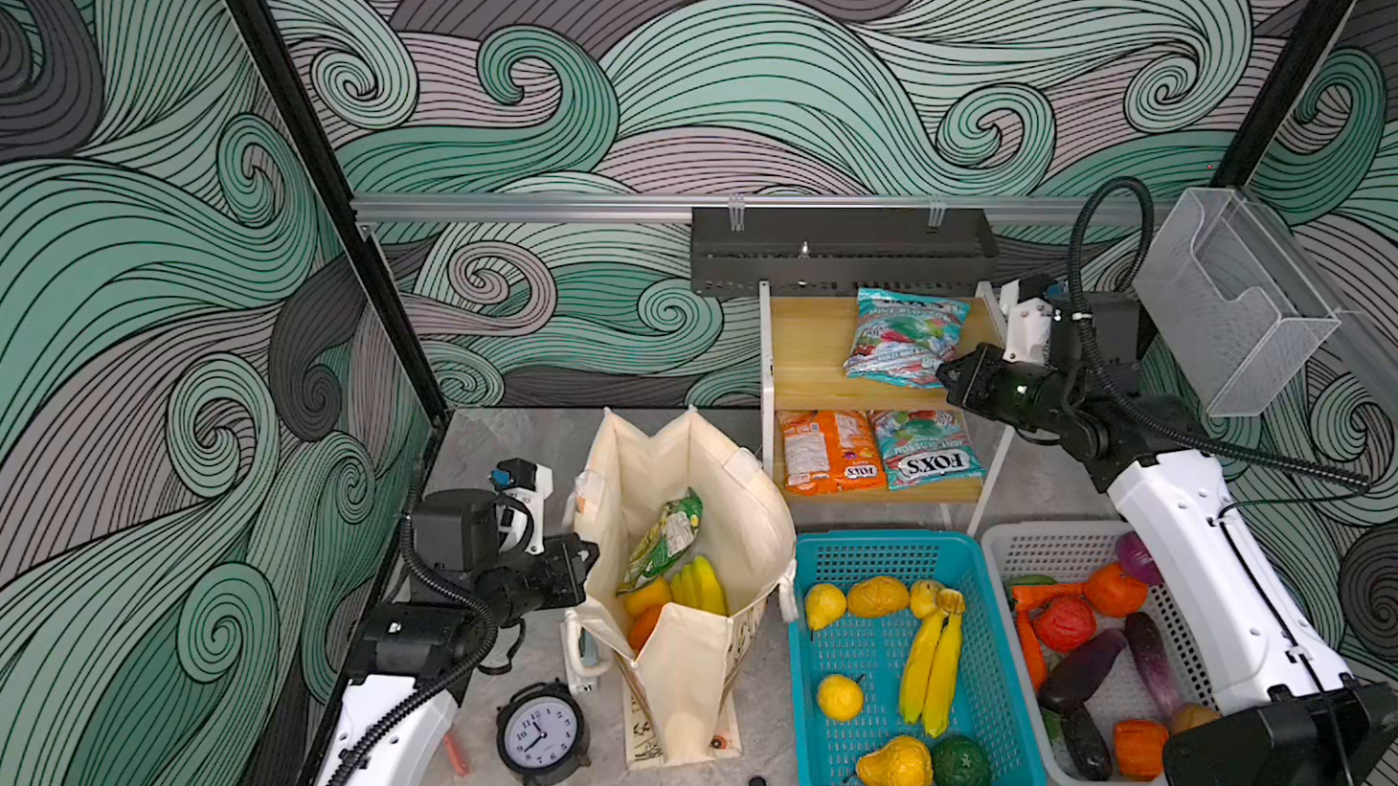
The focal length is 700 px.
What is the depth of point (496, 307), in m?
1.119
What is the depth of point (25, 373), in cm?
55.1
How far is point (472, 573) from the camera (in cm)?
55.1
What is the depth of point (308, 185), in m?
0.916
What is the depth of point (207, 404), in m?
0.742
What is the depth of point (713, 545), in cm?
96.7
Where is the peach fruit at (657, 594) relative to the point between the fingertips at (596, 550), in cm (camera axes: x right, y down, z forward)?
4.6, 7.9, 18.0
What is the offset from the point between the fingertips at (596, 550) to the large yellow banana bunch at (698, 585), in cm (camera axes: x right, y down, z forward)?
10.2, 6.6, 16.8
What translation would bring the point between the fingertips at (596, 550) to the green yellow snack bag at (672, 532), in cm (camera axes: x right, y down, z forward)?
6.6, -0.3, 18.1
